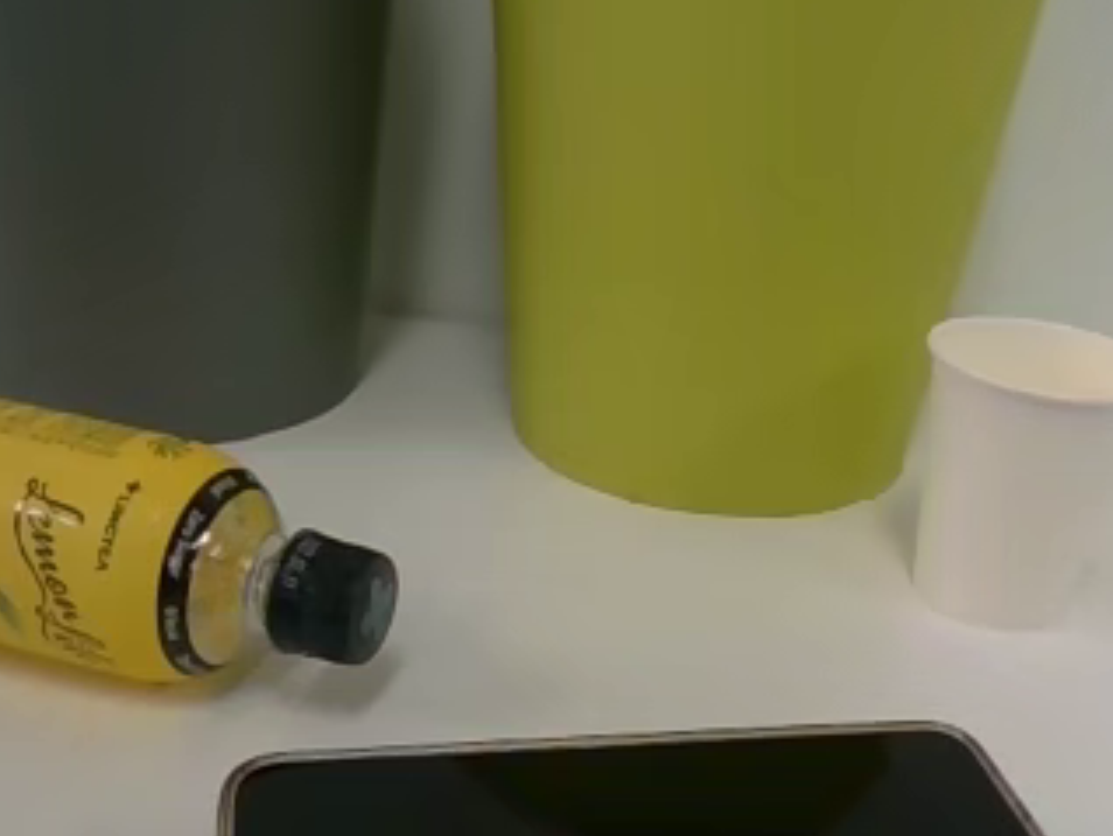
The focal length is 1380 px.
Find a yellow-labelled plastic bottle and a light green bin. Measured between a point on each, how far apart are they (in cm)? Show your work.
Yellow-labelled plastic bottle: at (57, 529), depth: about 32.9 cm
Light green bin: at (764, 120), depth: about 41.4 cm
Offset in the image plane: about 21.9 cm
Depth offset = 41.4 - 32.9 = 8.5 cm
Straight-line distance = sqrt(offset in the image plane^2 + depth offset^2) = sqrt(21.9^2 + 8.5^2) = 23.5 cm
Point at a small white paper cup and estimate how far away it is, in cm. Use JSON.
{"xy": [1030, 466], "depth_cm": 40.1}
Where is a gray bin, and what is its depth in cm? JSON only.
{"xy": [120, 54], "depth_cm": 41.9}
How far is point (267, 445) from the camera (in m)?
0.50
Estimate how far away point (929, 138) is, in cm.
43.1
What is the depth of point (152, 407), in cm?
48.6
